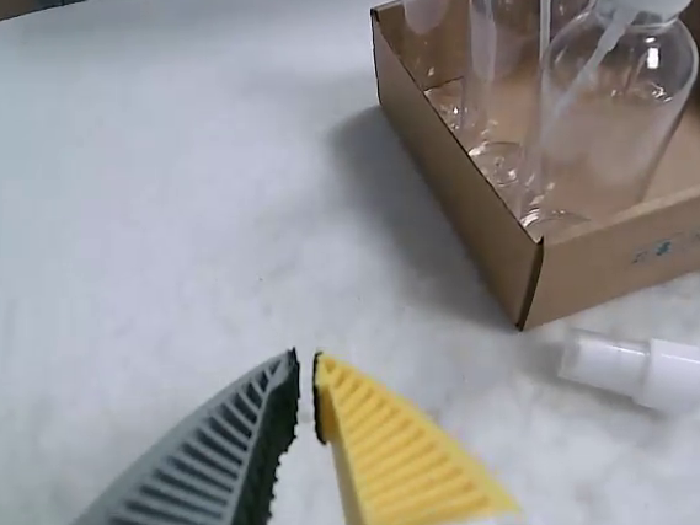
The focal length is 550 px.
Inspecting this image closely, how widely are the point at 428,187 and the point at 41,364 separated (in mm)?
180

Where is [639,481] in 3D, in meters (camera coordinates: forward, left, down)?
(0.174, -0.089, 0.068)

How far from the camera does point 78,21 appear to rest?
38.1 centimetres

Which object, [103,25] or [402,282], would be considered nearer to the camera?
[402,282]

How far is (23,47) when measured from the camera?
36.9cm

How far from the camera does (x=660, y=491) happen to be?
17.2 centimetres

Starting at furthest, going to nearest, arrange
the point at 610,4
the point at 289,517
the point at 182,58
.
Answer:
the point at 182,58 > the point at 289,517 > the point at 610,4

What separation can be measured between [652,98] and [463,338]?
3.94 inches

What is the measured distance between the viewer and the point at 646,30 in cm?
14.3

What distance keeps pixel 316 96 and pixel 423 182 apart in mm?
88

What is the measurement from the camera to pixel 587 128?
167 millimetres

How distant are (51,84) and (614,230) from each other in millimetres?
329

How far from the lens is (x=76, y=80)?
0.338 metres

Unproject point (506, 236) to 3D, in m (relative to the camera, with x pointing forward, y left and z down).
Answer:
(0.189, -0.053, -0.009)

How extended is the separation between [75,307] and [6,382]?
0.038 m

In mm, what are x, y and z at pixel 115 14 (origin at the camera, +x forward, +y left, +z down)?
(381, 162, -172)

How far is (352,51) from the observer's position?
326 millimetres

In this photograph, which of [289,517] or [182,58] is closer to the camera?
[289,517]

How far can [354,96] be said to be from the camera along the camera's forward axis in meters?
0.301

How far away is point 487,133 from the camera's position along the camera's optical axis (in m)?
0.258

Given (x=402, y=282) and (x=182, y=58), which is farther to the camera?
(x=182, y=58)

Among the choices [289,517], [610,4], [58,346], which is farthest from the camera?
[58,346]

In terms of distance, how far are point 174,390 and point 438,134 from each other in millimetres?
142
